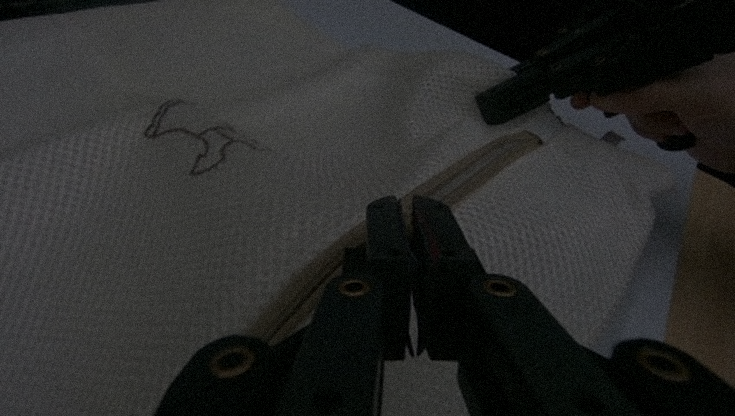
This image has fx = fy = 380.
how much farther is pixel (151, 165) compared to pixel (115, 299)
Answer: About 0.037 meters.
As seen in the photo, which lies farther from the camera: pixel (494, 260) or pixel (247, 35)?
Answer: Pixel (247, 35).
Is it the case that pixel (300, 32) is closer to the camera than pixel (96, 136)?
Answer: Nope.
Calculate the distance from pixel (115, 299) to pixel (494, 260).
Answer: About 0.192 meters.
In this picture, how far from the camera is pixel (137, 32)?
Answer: About 0.349 meters.
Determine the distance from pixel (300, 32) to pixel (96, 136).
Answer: About 0.243 meters.
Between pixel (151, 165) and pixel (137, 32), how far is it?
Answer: About 0.200 meters.
